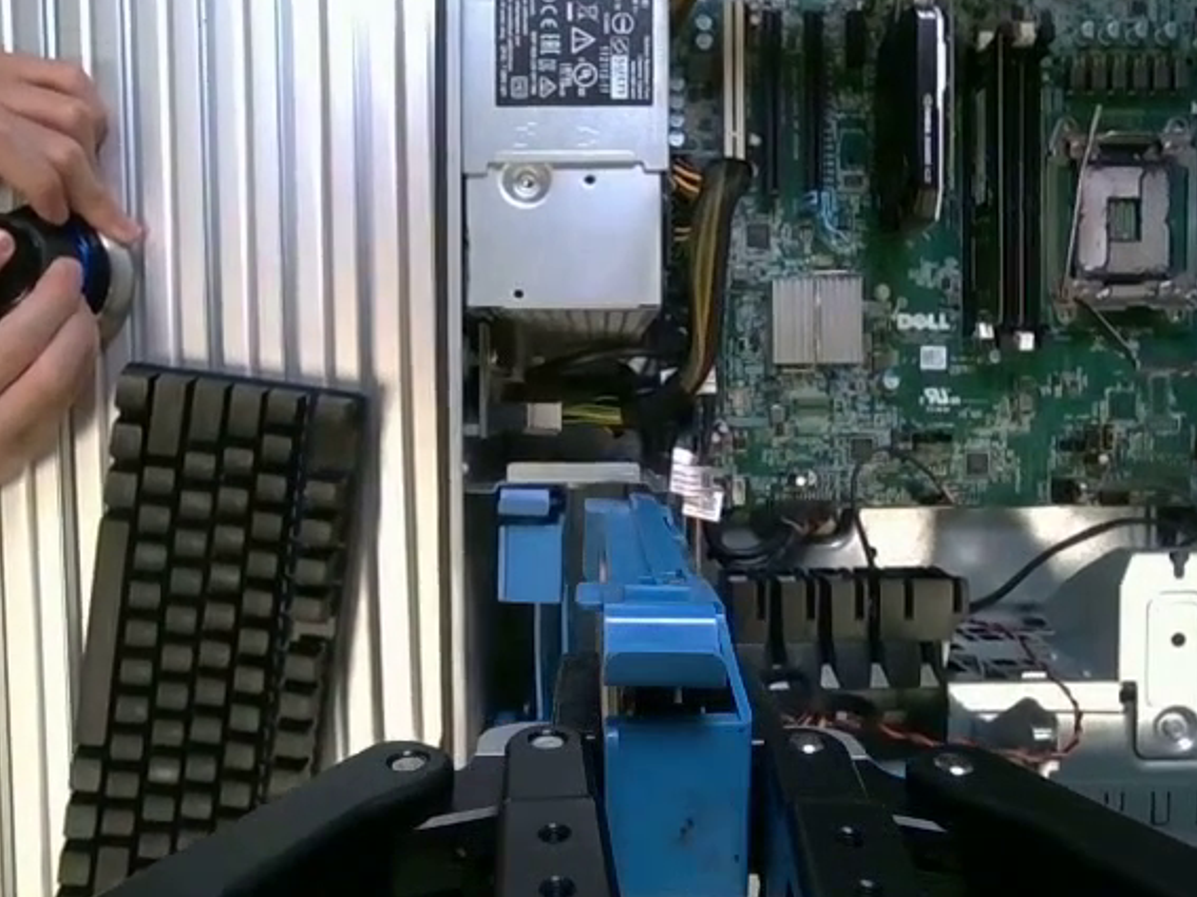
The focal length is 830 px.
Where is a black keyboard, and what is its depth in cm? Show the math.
Position in the image: (231, 488)
Edge pixels: (87, 637), (330, 668)
Span in the image = √((330 − 87)² + (668 − 637)²) = 245 px
Actual span ≈ 12.0 cm
Depth = focal length × actual span / span in the image = 830 × 12.0 / 245 = 40.7 cm
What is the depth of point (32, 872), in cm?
44.4
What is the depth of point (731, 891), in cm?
11.2
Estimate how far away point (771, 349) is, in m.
0.414
